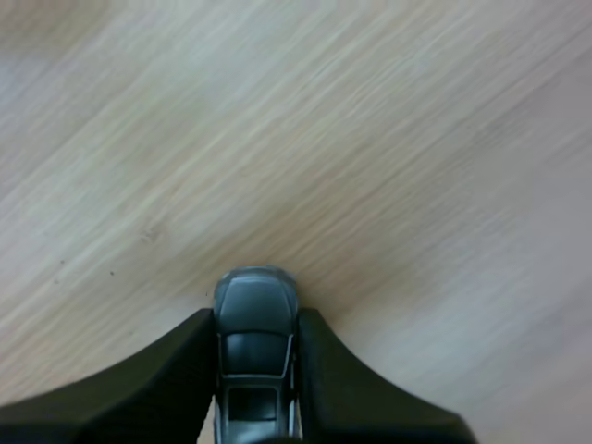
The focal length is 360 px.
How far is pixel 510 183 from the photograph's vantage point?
0.383ft

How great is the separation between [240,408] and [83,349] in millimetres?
66

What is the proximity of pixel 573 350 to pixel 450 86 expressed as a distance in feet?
0.325

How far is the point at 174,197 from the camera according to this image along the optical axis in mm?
121

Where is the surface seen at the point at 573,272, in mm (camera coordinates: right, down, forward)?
(92, 16, 119)

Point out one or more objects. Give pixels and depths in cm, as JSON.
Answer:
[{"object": "grey toy car", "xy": [256, 343], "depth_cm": 10.5}, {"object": "table", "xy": [370, 139], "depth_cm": 11.7}]

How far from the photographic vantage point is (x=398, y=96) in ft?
0.378

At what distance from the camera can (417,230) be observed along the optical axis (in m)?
0.119

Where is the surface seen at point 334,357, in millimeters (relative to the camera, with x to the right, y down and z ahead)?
(8, 30, 81)

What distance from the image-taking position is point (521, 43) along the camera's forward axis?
0.112 metres

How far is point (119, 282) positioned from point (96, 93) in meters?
0.064

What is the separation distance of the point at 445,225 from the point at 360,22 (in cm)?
7.1

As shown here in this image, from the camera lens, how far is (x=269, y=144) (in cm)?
11.8

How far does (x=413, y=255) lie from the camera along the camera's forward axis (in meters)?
0.120

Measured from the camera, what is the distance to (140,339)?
12.7 cm
